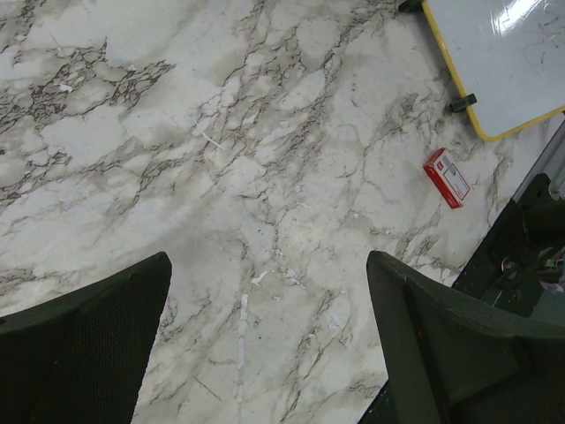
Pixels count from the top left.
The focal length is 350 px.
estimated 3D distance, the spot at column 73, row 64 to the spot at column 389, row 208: 335 millimeters.
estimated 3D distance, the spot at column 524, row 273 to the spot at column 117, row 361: 535 millimeters.
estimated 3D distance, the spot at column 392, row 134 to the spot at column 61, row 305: 398 millimeters.
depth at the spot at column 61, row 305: 87 millimeters.
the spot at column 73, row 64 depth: 277 millimeters.
